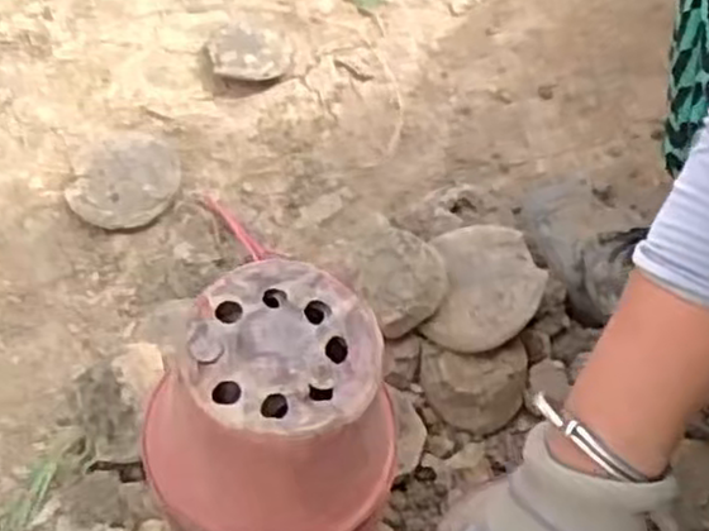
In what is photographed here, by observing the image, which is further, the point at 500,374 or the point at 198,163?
the point at 198,163

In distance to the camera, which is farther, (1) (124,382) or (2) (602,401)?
(1) (124,382)

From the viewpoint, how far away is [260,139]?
77.0 cm

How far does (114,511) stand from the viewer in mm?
541

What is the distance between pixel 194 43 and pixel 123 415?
41.6cm

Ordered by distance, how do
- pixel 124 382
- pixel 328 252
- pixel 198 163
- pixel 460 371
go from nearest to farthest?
pixel 124 382, pixel 460 371, pixel 328 252, pixel 198 163

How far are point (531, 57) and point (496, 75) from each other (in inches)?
1.82

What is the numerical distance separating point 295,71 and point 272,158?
0.348 feet

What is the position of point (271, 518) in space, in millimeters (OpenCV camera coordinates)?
(-31, 94, 342)

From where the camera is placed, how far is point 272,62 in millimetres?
793

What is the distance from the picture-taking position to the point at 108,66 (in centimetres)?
82.2

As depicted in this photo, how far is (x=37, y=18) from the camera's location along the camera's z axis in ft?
2.807

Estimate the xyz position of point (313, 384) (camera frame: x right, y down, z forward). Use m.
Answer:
(-0.014, 0.040, 0.308)

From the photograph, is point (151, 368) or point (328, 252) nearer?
point (151, 368)

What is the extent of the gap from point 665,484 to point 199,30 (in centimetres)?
63.9

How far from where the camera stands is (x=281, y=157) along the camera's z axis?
0.755 meters

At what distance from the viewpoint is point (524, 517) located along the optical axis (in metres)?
0.366

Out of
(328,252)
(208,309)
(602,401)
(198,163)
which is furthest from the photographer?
(198,163)

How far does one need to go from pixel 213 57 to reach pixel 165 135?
0.285 ft

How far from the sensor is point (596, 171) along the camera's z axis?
75.1 centimetres

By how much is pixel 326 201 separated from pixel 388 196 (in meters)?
0.052

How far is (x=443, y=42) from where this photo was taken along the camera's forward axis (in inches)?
33.31

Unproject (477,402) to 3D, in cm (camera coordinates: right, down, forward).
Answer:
(7.9, 8.8, 58.4)
